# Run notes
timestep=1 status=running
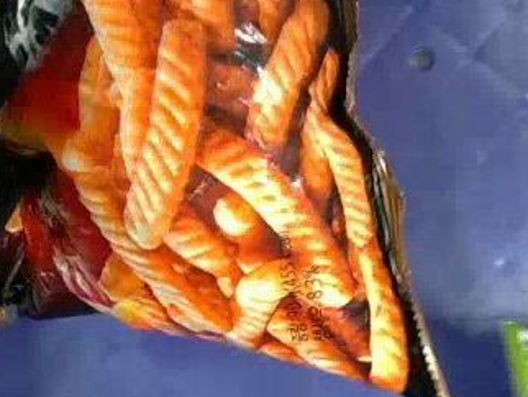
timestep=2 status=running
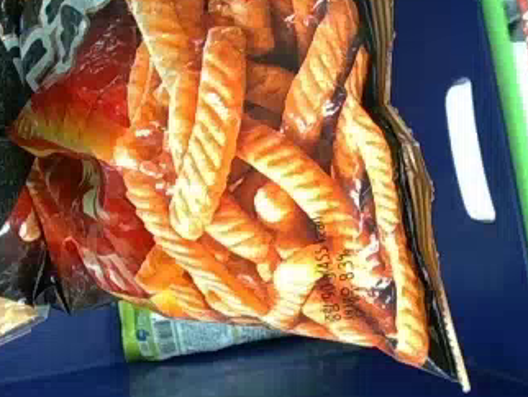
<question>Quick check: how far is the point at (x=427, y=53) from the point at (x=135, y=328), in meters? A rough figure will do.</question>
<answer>0.12 meters.</answer>
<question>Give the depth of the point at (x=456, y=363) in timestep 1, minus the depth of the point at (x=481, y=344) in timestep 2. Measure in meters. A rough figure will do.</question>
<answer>0.06 meters.</answer>
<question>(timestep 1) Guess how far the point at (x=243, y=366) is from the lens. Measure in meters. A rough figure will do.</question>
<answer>0.21 meters.</answer>
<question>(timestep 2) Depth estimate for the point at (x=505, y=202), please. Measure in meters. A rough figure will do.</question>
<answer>0.14 meters.</answer>
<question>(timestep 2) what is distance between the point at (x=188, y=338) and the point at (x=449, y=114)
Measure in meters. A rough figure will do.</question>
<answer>0.11 meters.</answer>
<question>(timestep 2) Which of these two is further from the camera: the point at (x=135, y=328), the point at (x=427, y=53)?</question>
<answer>The point at (x=135, y=328).</answer>
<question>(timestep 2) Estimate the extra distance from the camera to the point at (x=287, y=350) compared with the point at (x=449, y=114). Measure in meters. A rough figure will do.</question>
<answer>0.05 meters.</answer>
